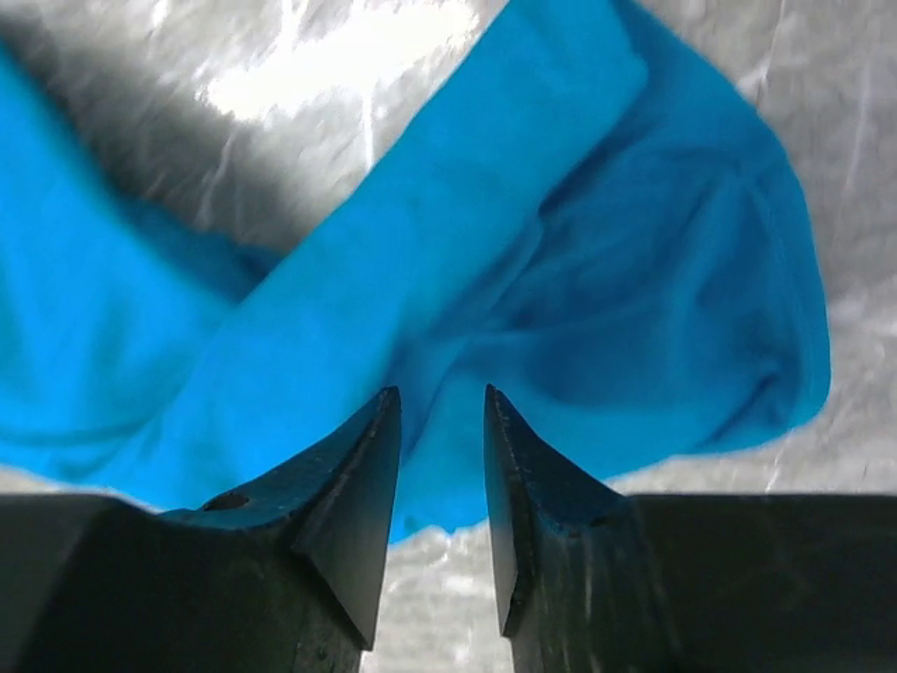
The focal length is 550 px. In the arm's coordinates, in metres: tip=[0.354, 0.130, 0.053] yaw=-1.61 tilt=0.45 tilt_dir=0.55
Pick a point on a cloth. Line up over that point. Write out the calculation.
Cloth: at (580, 237)
Where the gripper would land: (456, 369)
Gap right in the image ~ 0.031 m
Gap up in the image ~ 0.038 m
Image right, in the arm's axes = (cos(yaw), sin(yaw)) = (cos(-1.61), sin(-1.61)) = (-0.039, -0.999)
Image up, in the arm's axes = (-sin(yaw), cos(yaw)) = (0.999, -0.039)
Move = gap right * image right + gap up * image up = 0.031 * (-0.039, -0.999) + 0.038 * (0.999, -0.039) = (0.037, -0.032) m
New position = tip + move = (0.354, 0.130) + (0.037, -0.032) = (0.391, 0.098) m
Distance to move = sqrt(0.037**2 + (-0.032)**2) = 0.049 m
Lined up to begin with (within 0.02 m)? 0.049 >= 0.02, so no
